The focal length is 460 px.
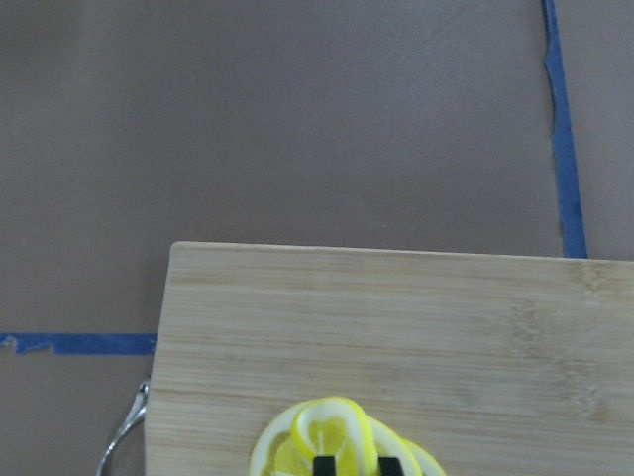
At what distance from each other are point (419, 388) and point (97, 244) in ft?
0.558

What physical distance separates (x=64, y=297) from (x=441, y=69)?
224 millimetres

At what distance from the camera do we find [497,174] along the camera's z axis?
225 millimetres

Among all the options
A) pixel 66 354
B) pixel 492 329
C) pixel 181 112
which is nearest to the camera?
pixel 492 329

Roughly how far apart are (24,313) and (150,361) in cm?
7.0

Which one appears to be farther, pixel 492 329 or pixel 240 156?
pixel 240 156

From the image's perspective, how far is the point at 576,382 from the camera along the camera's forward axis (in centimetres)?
18.5

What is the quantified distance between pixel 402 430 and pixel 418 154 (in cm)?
12.9

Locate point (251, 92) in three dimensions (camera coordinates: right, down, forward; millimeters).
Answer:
(-36, -77, 246)

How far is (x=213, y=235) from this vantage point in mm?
228

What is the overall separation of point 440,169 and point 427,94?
0.042 meters

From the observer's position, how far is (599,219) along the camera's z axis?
0.216 meters

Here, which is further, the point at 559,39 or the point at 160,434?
the point at 559,39

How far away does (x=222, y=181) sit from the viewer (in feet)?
0.771

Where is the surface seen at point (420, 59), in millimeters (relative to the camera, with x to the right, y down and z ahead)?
(54, -94, 243)

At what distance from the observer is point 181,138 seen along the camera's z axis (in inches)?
9.56

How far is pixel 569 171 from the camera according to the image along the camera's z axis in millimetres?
222

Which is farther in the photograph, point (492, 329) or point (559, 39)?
point (559, 39)

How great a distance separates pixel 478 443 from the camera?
0.182m

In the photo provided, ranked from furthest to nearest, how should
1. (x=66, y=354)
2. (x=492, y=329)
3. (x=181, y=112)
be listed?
(x=181, y=112)
(x=66, y=354)
(x=492, y=329)

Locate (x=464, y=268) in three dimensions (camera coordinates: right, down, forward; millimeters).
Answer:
(63, 14, 199)

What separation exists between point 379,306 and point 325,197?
0.207 ft

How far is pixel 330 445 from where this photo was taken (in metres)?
0.168
